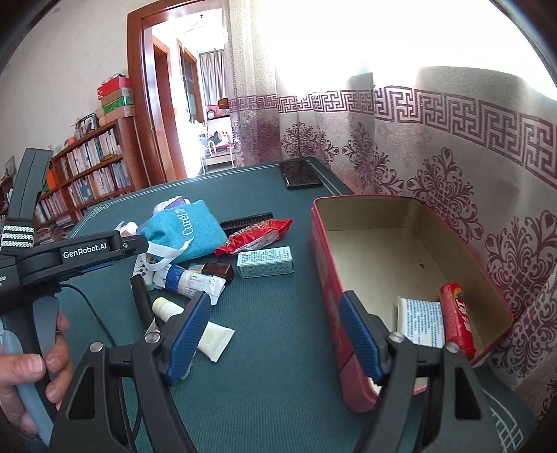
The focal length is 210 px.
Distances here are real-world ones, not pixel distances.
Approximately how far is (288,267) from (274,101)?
57.6 cm

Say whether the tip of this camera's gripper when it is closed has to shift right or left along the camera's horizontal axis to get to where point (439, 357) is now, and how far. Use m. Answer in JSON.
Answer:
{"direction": "right", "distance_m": 0.064}

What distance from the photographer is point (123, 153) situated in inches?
43.81

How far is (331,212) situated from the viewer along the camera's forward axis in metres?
0.29

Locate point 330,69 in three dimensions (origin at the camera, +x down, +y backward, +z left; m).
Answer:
(-0.365, -0.347, -0.121)

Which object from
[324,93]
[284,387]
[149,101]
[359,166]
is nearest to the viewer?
[284,387]

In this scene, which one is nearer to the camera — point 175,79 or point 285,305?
point 285,305

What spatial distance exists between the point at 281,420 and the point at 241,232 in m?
0.24

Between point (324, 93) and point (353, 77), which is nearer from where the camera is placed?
point (353, 77)

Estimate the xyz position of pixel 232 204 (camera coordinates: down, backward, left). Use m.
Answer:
(-0.067, -0.422, 0.086)

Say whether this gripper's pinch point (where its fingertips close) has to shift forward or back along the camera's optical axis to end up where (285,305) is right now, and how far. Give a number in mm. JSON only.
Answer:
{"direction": "forward", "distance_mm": 97}

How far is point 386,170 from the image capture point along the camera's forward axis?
0.26 metres

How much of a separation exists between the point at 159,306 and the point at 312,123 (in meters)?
0.57

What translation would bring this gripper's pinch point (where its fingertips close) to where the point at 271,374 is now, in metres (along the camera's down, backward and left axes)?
(0.085, -0.034, 0.005)

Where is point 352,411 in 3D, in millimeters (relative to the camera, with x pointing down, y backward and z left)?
(142, -123, -63)

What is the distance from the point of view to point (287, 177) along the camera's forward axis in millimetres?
482

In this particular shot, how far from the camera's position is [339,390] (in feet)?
0.47

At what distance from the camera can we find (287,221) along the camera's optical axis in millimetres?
307

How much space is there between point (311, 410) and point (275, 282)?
6.05 inches

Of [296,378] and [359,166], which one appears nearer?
[296,378]

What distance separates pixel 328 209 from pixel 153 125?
1.60m

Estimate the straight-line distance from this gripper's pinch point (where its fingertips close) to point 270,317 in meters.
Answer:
0.10

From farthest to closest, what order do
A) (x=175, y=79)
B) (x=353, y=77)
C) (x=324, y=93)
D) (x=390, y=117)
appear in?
1. (x=175, y=79)
2. (x=324, y=93)
3. (x=353, y=77)
4. (x=390, y=117)

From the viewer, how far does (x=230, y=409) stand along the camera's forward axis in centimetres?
13.5

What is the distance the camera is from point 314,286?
0.24 metres

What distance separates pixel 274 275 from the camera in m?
0.26

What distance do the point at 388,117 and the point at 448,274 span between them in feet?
0.72
